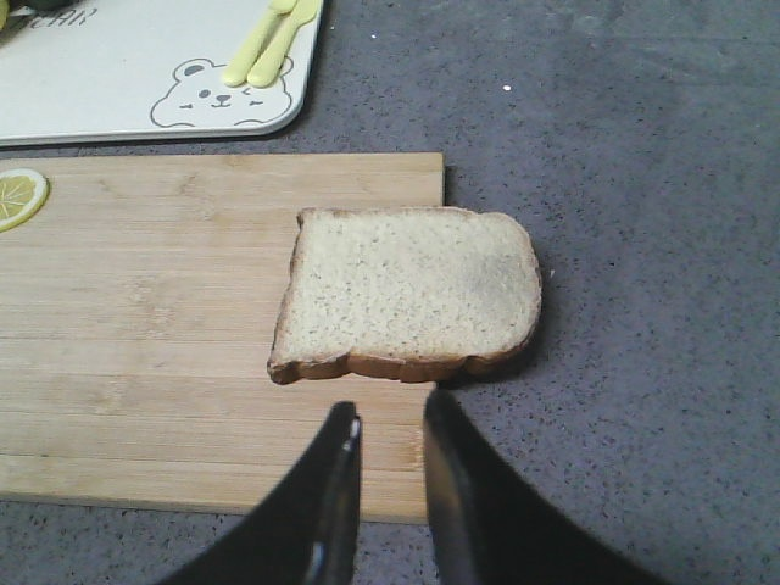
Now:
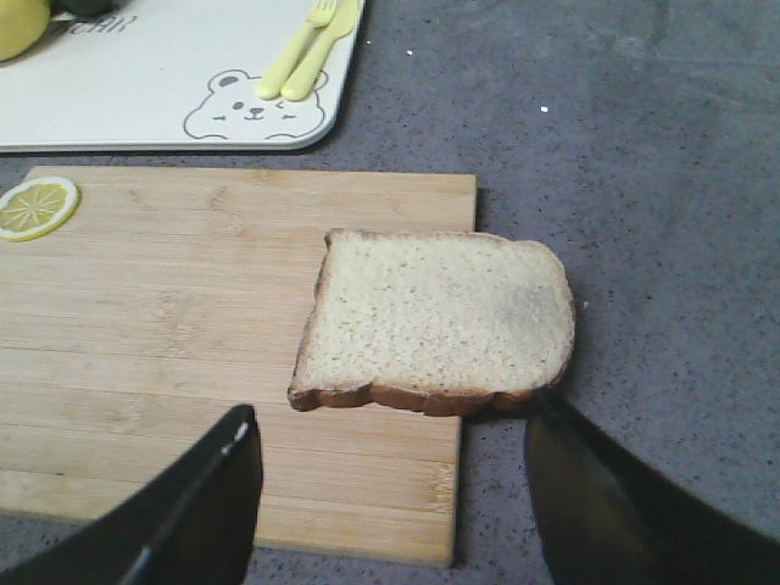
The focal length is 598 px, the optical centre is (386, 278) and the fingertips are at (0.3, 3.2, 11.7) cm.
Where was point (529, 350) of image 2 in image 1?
[499, 315]
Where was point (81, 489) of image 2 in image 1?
[66, 468]
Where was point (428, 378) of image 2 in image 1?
[403, 346]
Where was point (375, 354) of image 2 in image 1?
[351, 325]
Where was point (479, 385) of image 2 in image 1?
[452, 350]
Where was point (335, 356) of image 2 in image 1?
[312, 329]
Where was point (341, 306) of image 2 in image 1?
[316, 282]
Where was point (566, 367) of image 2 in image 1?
[534, 330]
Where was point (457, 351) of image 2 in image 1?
[430, 319]
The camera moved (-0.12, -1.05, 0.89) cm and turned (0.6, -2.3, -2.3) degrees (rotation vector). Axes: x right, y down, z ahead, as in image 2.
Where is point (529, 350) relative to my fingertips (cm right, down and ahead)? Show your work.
Same point in image 1: (499, 315)
Lens distortion: small
Corrected for the turn = (499, 315) rotated by (-0.6, 2.3, 2.3) degrees = (522, 327)
Parallax in y = 327 - 350 = -23 px
Pixels from centre = 327 - 278 = 49 px
Depth = (focal length · move down - pixels from centre · move ahead) / parallax = (598 · (-1.05) - 49 · 0.89) / (-23) = (-627.9 - 43.61) / (-23) = -671.51 / (-23) = 29.2 cm
Right of the camera = (x - centre x) · depth / focal length = (529 - 386) · 29.2 / 598 = 7.0 cm
Down from the camera = (y - centre y) · depth / focal length = (350 - 278) · 29.2 / 598 = 3.5 cm
From the fingertips = (right, down, depth) - fingertips = (7.0, 3.5, 29.2) - (0.3, 3.2, 11.7) = (6.7, 0.3, 17.5) cm
Between the fingers? no
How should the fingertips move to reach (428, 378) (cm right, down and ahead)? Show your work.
Same point in image 1: (403, 346)
Lens distortion: small
Corrected for the turn = (403, 346) rotated by (-0.6, 2.3, 2.3) degrees = (424, 354)
Parallax in y = 354 - 378 = -24 px
Pixels from centre = 354 - 278 = 76 px
Depth = (focal length · move down - pixels from centre · move ahead) / parallax = (598 · (-1.05) - 76 · 0.89) / (-24) = (-627.9 - 67.64) / (-24) = -695.54 / (-24) = 29.0 cm
Right of the camera = (x - centre x) · depth / focal length = (428 - 386) · 29.0 / 598 = 2.0 cm
Down from the camera = (y - centre y) · depth / focal length = (378 - 278) · 29.0 / 598 = 4.8 cm
From the fingertips = (right, down, depth) - fingertips = (2.0, 4.8, 29.0) - (0.3, 3.2, 11.7) = (1.7, 1.6, 17.3) cm
Between the fingers? no
